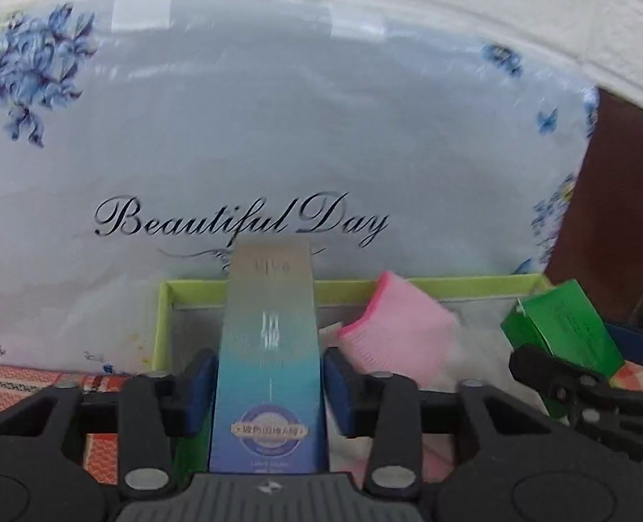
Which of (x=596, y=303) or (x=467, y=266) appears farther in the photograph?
(x=596, y=303)

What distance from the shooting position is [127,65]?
0.566 ft

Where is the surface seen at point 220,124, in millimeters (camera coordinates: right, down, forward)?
(-51, -70, 201)

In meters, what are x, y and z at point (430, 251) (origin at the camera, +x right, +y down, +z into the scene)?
(0.073, -0.006, 0.276)

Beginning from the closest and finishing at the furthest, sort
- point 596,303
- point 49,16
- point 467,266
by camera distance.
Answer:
1. point 49,16
2. point 467,266
3. point 596,303

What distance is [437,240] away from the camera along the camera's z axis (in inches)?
10.69

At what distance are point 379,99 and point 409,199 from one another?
66mm

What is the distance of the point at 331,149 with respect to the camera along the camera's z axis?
222 mm

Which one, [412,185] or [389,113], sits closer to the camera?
[389,113]

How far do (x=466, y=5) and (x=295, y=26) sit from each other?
0.374 feet

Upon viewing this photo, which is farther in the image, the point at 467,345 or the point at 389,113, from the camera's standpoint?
the point at 467,345

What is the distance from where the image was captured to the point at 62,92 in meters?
0.17

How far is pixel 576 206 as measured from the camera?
11.24 inches

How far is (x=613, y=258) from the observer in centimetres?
33.2

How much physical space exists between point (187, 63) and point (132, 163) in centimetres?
6.1

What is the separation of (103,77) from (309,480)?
0.651ft

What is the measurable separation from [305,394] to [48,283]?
204 millimetres

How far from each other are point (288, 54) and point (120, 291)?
0.18 meters

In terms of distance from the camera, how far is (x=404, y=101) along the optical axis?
0.21 metres

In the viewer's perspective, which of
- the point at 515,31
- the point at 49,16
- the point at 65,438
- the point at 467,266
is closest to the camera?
the point at 65,438

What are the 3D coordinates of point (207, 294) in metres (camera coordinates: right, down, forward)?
(-0.069, 0.021, 0.248)

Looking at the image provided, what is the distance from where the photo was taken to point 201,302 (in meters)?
0.25

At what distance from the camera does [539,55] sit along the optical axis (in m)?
0.23
